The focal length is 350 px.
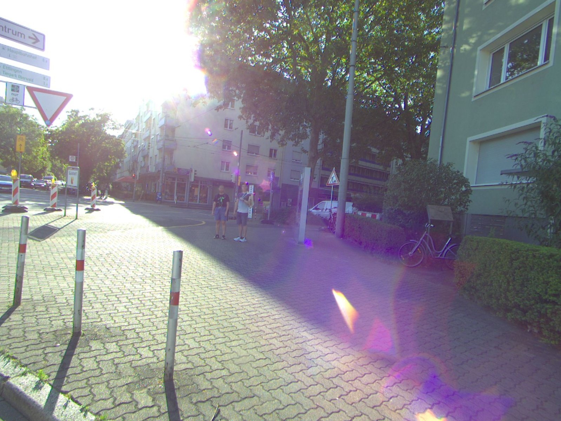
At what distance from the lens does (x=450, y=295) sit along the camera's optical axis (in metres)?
6.09

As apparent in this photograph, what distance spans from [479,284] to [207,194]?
42.0m

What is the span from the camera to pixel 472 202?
968 centimetres

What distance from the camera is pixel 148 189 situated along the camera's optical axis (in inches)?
2016

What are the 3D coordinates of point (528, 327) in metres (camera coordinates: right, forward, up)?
(3.30, 4.67, -1.51)

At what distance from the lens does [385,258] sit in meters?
8.97

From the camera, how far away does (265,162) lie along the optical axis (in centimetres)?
4936

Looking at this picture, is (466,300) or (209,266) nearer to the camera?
(466,300)

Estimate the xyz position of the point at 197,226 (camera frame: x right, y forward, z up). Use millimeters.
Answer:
(-3515, 14619, -636)

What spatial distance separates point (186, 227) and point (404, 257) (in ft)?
27.0

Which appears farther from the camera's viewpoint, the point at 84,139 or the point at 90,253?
the point at 84,139

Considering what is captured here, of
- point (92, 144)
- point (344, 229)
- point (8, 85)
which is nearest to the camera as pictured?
point (8, 85)

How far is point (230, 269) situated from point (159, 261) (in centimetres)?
143

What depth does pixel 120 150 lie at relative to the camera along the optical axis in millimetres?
40374

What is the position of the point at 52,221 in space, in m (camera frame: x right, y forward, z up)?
(-7.44, 11.07, -0.36)

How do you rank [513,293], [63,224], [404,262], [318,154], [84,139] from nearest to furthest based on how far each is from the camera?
[513,293]
[404,262]
[63,224]
[318,154]
[84,139]

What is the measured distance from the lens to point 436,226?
9.63m

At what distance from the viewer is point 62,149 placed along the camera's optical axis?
42.4 meters

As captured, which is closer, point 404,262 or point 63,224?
point 404,262

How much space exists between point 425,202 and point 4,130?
85208 millimetres

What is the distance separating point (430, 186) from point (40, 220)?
39.9ft

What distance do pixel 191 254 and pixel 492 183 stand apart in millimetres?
9413

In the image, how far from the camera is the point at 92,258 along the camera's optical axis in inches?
256
